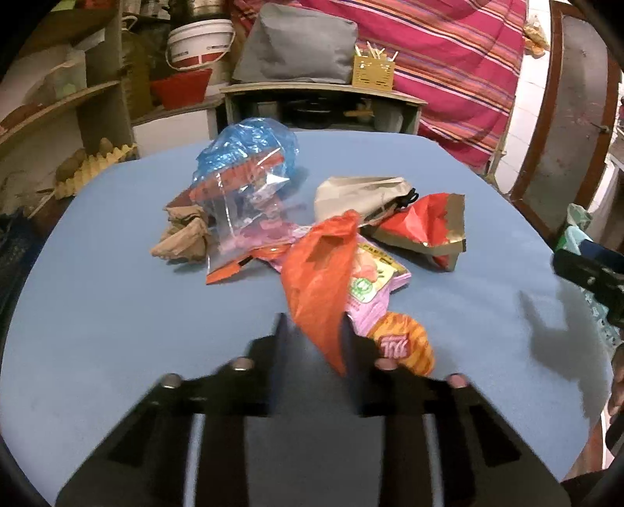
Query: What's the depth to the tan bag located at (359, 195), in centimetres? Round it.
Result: 20
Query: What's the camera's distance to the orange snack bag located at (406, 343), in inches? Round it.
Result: 5
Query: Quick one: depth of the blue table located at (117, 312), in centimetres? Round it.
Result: 14
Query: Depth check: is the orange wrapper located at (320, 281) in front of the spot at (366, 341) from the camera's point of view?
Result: No.
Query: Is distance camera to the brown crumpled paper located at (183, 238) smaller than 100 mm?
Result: No.
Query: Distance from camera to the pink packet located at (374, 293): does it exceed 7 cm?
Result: Yes.
